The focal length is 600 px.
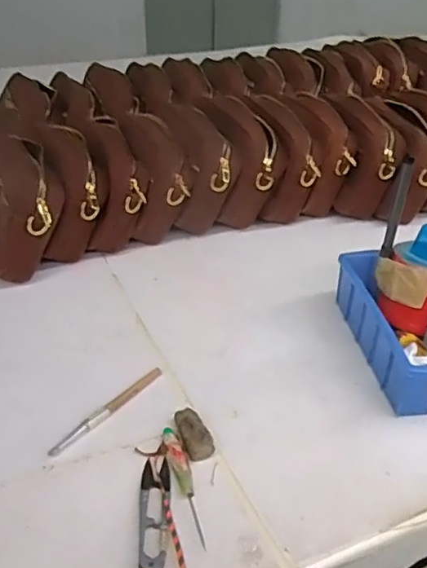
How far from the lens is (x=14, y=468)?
0.474 meters

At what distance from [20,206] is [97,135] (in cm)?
14.4

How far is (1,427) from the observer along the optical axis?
49.5cm

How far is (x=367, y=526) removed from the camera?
16.98 inches

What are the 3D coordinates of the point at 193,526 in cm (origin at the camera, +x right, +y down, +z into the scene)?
(-1.5, 17.9, 42.8)

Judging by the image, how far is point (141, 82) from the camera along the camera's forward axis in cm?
97.2

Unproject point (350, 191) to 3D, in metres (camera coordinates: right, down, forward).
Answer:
(0.187, -0.125, 0.822)

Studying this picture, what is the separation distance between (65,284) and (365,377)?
1.138ft

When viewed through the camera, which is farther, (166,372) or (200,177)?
(200,177)

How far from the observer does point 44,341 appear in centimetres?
58.0

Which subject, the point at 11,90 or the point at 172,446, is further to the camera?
the point at 11,90

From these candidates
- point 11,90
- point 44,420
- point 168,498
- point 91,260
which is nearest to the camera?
point 168,498

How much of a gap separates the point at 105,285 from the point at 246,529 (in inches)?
13.82

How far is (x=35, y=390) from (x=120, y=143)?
1.104ft

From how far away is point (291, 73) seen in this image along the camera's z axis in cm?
102.8

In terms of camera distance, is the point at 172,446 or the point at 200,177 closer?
the point at 172,446

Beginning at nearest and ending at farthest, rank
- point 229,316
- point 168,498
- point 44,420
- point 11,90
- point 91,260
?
point 168,498 < point 44,420 < point 229,316 < point 91,260 < point 11,90

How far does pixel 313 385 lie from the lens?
56.7cm

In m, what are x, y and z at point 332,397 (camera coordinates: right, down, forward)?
(0.112, 0.107, 0.554)

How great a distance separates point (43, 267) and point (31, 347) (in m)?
0.153

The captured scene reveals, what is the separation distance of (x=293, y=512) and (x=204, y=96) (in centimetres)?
66.4

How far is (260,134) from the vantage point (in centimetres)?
76.3

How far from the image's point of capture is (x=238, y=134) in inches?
30.21
